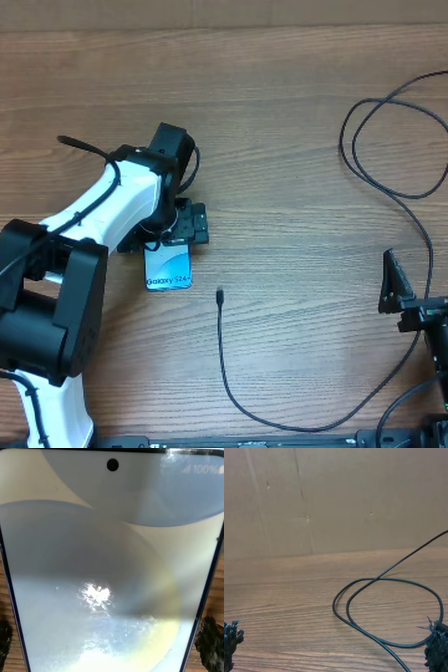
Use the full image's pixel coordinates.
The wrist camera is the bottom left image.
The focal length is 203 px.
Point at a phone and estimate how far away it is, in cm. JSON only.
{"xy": [107, 541], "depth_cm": 7.2}
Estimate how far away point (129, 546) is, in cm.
7.3
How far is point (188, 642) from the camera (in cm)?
9.5
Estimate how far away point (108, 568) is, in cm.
7.7
